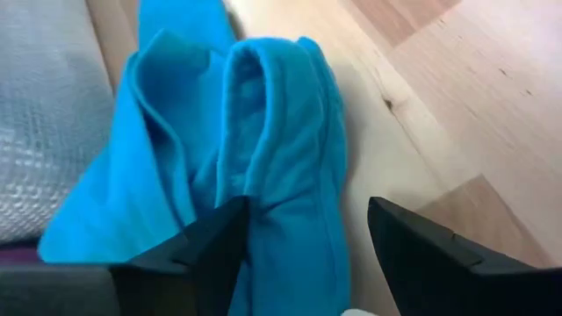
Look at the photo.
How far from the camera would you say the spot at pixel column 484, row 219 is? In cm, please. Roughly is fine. 12 centimeters
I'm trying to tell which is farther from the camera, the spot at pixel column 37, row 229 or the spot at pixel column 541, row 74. the spot at pixel column 37, row 229
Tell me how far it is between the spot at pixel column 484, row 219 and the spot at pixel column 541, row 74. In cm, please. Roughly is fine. 7 centimeters
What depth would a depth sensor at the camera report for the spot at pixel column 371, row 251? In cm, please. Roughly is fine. 13 centimeters
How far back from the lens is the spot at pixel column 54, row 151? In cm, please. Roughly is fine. 14 centimeters
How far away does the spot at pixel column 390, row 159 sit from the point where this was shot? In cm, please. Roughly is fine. 14 centimeters
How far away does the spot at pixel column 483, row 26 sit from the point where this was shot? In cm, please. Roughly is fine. 13 centimeters
